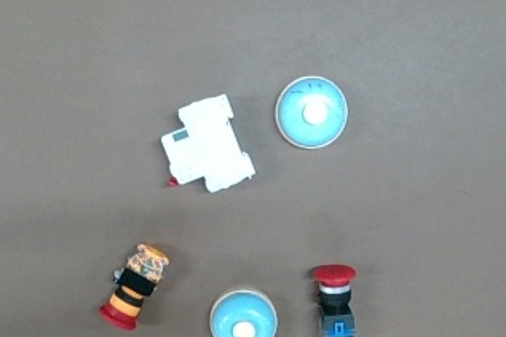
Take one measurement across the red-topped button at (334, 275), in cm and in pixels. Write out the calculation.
Actual size ≈ 3.8 cm
Edge pixels: (313, 275), (355, 275)
Size in the image = 355 - 313 = 42 px
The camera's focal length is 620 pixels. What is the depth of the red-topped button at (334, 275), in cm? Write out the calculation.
Depth = focal length × actual size / size in the image = 620 × 3.8 / 42 = 56.1 cm
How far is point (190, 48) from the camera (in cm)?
55.1
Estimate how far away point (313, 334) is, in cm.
60.4
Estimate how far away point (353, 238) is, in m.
0.586
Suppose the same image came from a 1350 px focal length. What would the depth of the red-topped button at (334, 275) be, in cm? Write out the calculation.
Depth = focal length × actual size / size in the image = 1350 × 3.8 / 42 = 122.1 cm
